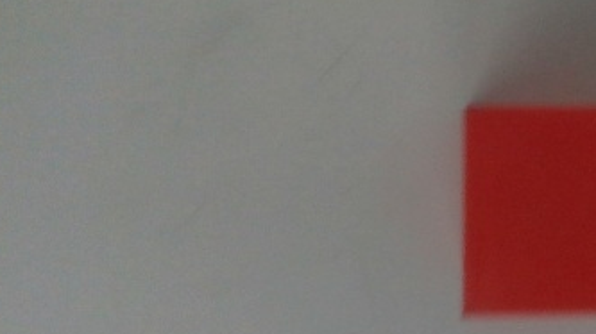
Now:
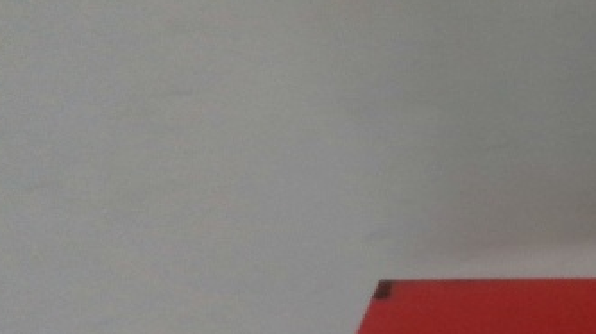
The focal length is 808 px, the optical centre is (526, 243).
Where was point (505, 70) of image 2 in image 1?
out of view
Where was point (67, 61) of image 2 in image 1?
out of view
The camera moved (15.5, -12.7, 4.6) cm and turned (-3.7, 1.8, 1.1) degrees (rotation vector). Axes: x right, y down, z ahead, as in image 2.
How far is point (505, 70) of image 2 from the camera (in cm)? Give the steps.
In image 1: out of view, so can't triangulate
Depth ≈ 16.5 cm
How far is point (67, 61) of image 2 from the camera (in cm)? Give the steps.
In image 1: out of view, so can't triangulate
Depth ≈ 16.2 cm
